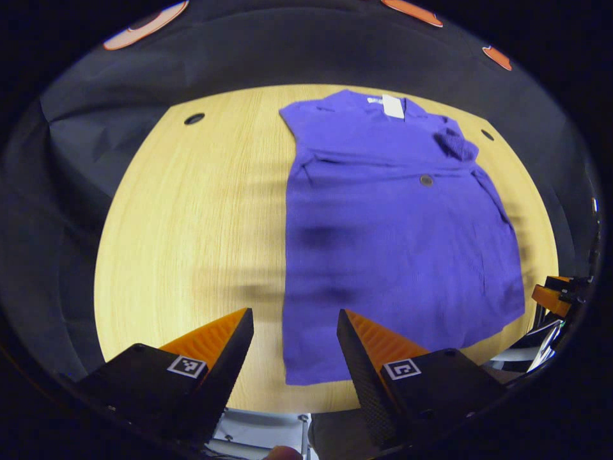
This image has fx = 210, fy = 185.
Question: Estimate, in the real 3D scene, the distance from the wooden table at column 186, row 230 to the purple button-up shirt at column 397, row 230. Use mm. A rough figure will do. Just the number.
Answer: 305

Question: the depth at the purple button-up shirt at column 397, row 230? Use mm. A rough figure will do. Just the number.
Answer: 258

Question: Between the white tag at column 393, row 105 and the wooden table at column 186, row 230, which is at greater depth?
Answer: white tag

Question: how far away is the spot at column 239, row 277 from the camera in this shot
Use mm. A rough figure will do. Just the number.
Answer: 245

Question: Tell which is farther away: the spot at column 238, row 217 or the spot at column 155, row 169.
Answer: spot at column 155, row 169

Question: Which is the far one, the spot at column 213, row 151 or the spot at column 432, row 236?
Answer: spot at column 213, row 151

